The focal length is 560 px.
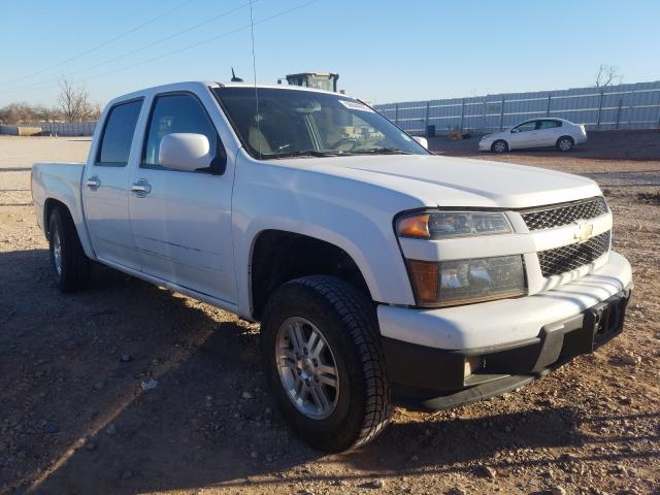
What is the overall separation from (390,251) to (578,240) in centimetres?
105

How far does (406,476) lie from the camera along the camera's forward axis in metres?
2.60

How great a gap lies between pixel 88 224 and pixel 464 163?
3.30 meters

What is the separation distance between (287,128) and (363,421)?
1950mm

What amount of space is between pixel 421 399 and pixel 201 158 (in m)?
1.82

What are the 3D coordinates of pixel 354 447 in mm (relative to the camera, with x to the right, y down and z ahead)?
(115, 946, 2678)

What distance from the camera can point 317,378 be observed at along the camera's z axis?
2.79 meters

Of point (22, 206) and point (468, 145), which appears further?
point (468, 145)

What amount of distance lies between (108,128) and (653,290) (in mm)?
4950

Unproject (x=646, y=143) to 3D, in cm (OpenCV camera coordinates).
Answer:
(1402, -460, 2505)

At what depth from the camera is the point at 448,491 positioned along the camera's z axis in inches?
97.4

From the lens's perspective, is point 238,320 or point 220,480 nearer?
point 220,480

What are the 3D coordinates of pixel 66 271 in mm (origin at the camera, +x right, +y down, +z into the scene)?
(-2484, 228, 5324)

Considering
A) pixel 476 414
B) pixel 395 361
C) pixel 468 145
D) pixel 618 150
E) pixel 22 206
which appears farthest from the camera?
pixel 468 145

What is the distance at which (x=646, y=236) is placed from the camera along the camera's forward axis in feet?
23.1

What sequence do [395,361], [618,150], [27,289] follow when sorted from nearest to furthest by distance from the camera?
[395,361], [27,289], [618,150]

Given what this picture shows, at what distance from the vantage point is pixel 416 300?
2.36 meters

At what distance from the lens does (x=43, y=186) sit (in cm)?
574

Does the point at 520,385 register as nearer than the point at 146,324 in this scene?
Yes

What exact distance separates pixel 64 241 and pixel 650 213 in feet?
27.1

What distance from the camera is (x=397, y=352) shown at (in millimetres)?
2375

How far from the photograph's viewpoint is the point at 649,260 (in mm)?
5875

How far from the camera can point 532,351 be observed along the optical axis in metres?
2.38
